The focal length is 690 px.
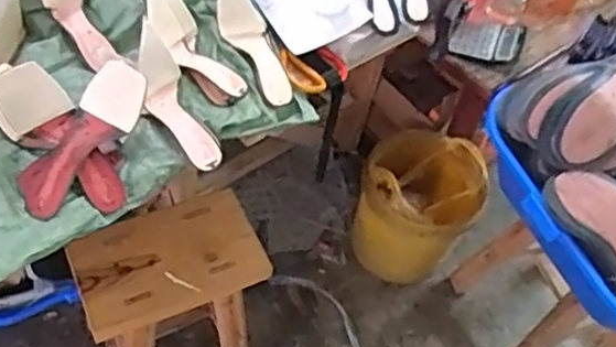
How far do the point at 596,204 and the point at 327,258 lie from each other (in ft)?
2.52

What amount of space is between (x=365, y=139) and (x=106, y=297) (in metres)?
1.04

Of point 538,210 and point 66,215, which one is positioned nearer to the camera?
point 66,215

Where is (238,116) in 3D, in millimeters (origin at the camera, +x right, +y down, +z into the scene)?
(-106, -86, 1040)

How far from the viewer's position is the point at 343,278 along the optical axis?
1.73m

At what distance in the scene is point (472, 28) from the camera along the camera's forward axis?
5.284 feet

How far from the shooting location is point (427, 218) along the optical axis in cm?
154.9

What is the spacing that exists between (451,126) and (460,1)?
0.52m

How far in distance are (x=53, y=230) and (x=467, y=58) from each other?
3.291 feet

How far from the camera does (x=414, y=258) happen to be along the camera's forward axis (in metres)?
1.62

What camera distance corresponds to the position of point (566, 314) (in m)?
1.48

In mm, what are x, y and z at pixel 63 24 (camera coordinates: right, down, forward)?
(-395, -241, 1078)

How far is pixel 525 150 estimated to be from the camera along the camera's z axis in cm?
121.3

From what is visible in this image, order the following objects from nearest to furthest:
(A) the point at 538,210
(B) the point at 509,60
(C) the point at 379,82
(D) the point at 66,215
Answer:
(D) the point at 66,215 < (A) the point at 538,210 < (B) the point at 509,60 < (C) the point at 379,82

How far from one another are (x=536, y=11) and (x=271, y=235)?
835 millimetres

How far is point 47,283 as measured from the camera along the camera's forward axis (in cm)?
140.5

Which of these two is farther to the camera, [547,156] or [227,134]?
[547,156]

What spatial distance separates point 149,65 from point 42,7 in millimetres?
240

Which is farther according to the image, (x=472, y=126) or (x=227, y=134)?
(x=472, y=126)

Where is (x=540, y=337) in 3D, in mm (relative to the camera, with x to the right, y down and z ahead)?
(479, 342, 1525)

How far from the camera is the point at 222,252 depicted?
4.019ft

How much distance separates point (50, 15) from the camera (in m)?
1.09

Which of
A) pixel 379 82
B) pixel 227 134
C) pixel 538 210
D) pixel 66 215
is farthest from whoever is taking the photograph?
pixel 379 82
